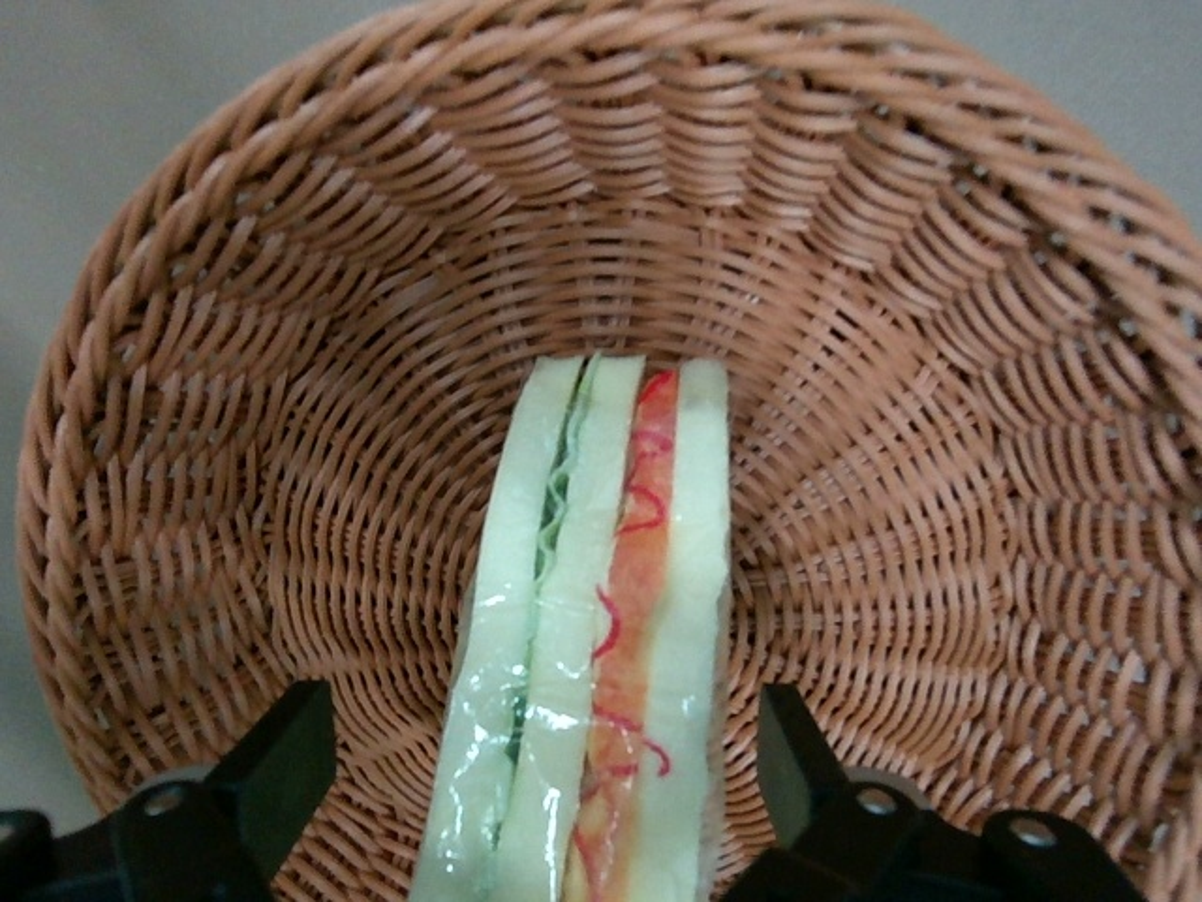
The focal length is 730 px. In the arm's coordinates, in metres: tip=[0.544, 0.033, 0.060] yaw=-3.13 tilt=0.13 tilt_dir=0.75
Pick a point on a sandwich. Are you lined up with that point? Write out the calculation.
Sandwich: pixel (592, 639)
Where the gripper would land: (552, 694)
Offset right in the picture ≈ 0.011 m
Offset up in the picture ≈ 0.024 m
Picture right, in the arm's axes = (cos(yaw), sin(yaw)) = (cos(-3.13), sin(-3.13)) = (-1.000, -0.012)
Picture up, in the arm's axes = (-sin(yaw), cos(yaw)) = (0.012, -1.000)
Move = offset right × picture right + offset up × picture up = 0.011 × (-1.000, -0.012) + 0.024 × (0.012, -1.000) = (-0.011, -0.024) m
Target = tip + move = (0.544, 0.033) + (-0.011, -0.024) = (0.533, 0.009) m
Distance to move = √((-0.011)² + (-0.024)²) = 0.026 m
Lined up (within 0.02 m)? 0.026 ≥ 0.02, so no
